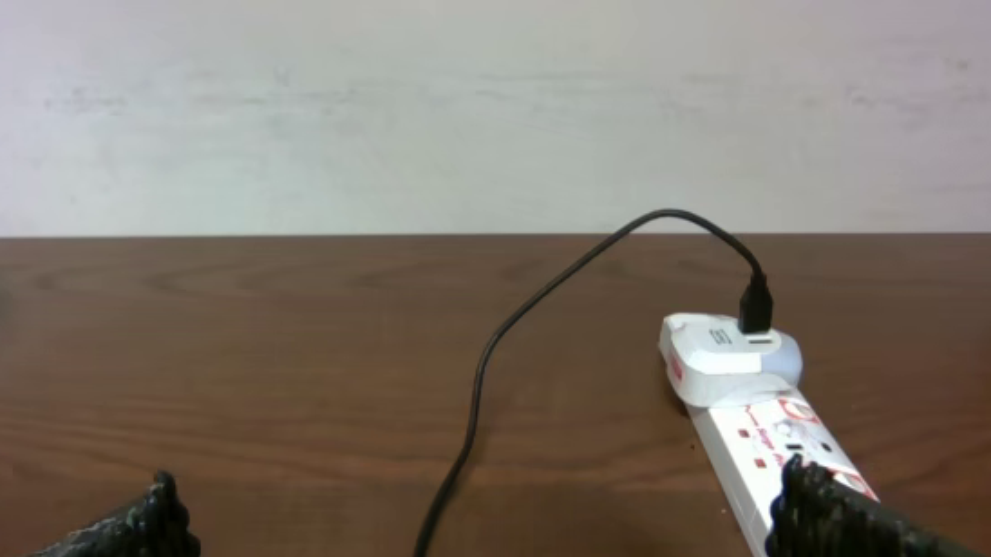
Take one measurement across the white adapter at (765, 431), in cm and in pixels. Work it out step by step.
Real size ≈ 6.3 cm
Edges: (709, 460), (811, 409)
Size in the image = sqrt((811 - 709)^2 + (460 - 409)^2) = 114 px
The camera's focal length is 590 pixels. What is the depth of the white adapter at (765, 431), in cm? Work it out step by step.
Depth = focal length * real size / size in the image = 590 * 6.3 / 114 = 32.6 cm
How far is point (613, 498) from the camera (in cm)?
30.9
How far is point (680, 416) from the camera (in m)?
0.36
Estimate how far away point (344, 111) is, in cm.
55.6
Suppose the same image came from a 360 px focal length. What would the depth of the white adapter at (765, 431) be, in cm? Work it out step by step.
Depth = focal length * real size / size in the image = 360 * 6.3 / 114 = 19.9 cm
